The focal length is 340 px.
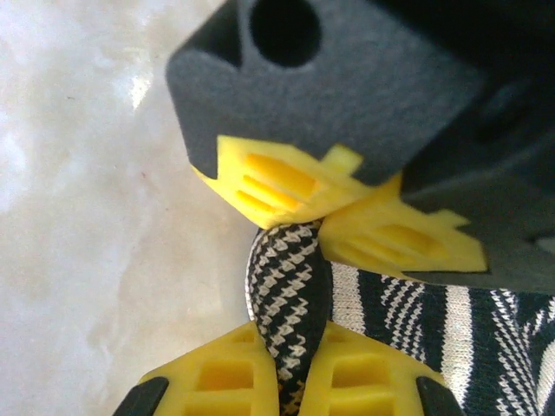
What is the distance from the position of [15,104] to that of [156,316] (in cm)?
6.6

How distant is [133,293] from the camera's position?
0.299 ft

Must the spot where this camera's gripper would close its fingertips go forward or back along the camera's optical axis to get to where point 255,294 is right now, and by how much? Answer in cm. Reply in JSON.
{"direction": "back", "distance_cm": 1.9}

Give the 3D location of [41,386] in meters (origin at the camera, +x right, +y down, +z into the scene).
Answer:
(-0.057, 0.042, 0.081)

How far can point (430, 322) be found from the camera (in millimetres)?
121

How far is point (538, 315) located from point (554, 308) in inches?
0.41

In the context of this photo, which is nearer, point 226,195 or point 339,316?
point 226,195

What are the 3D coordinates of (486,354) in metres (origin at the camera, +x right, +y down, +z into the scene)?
(0.077, 0.053, 0.125)

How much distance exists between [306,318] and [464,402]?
0.088 meters

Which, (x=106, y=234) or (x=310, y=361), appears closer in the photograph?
(x=310, y=361)

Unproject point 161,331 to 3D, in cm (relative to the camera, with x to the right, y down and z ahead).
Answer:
(-3.2, 3.3, 9.3)

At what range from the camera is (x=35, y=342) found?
8.1 cm

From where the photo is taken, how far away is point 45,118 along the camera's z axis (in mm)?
88

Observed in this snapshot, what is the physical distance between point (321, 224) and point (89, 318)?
0.210 ft

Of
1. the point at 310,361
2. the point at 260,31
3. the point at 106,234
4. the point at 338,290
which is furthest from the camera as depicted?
the point at 338,290

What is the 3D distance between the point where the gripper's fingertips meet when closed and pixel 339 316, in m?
0.025

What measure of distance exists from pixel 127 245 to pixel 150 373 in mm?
38

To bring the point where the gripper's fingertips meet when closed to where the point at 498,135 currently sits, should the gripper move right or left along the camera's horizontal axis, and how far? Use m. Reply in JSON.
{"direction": "right", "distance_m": 0.019}

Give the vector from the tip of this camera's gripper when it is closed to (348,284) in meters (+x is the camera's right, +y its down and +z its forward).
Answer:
(0.023, -0.011, 0.019)

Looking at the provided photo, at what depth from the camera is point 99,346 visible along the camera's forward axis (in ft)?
0.284

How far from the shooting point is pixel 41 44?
0.090m

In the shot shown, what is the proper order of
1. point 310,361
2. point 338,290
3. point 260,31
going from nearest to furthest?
point 260,31
point 310,361
point 338,290

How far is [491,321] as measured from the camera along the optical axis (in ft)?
0.419

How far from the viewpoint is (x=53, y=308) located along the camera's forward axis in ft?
0.274

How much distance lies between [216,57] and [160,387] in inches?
2.20

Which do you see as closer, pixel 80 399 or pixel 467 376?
pixel 80 399

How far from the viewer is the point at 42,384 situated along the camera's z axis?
0.081 m
